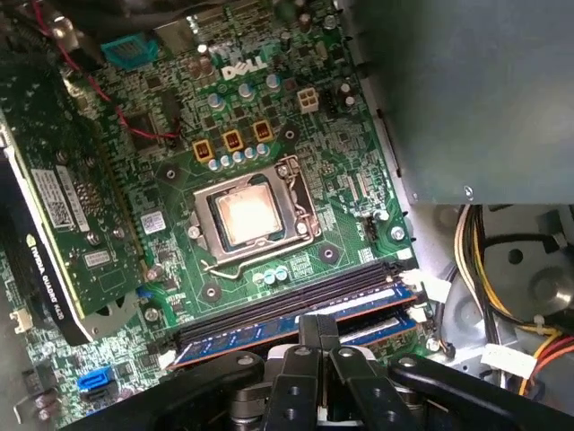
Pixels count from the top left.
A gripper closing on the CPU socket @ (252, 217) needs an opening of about 51 millimetres.
